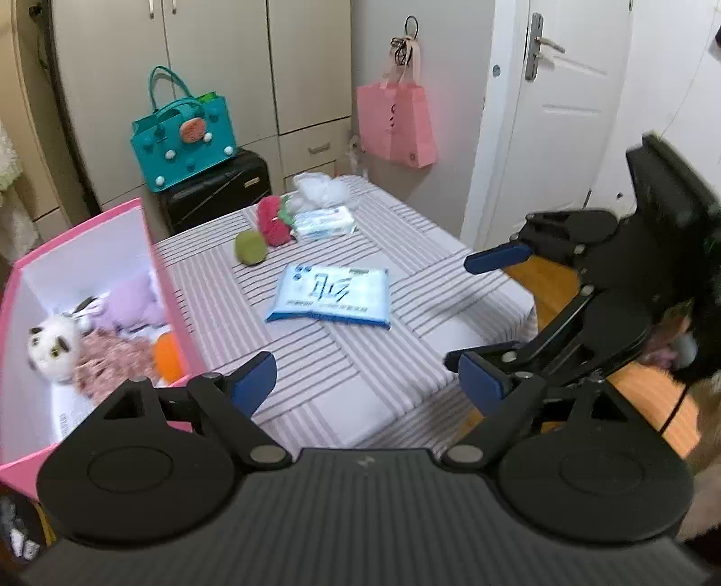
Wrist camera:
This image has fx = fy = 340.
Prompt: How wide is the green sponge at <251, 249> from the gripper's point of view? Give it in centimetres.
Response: About 4.1 cm across.

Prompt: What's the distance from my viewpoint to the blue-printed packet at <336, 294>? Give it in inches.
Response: Looks like 13.9 in.

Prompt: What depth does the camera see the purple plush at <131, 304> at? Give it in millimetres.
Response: It's roughly 311 mm from the lens.

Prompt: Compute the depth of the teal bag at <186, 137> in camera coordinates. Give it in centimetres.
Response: Depth: 76.2 cm.

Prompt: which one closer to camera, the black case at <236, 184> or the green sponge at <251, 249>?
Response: Should be the green sponge.

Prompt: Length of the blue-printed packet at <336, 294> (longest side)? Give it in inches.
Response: Roughly 4.8 in at its longest.

